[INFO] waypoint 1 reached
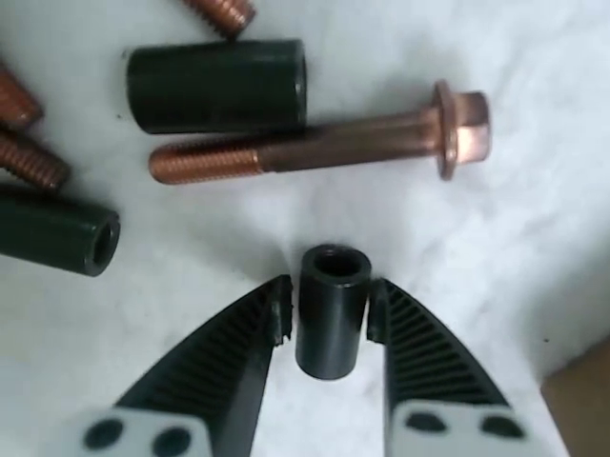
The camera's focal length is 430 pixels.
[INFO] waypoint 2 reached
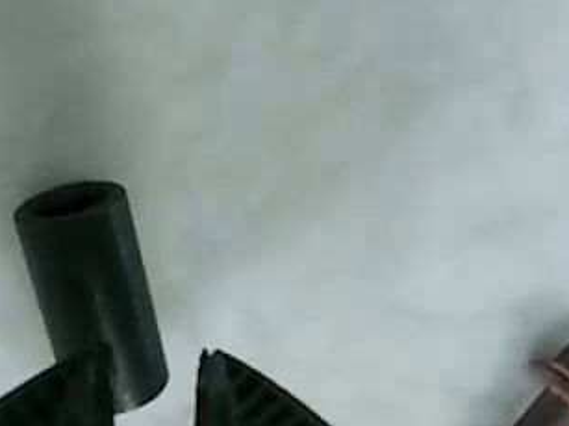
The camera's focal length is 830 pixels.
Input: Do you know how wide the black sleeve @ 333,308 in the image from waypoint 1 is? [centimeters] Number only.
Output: 1.7
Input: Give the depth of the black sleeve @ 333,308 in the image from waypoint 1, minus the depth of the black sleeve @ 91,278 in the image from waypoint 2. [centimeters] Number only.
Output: -2.2
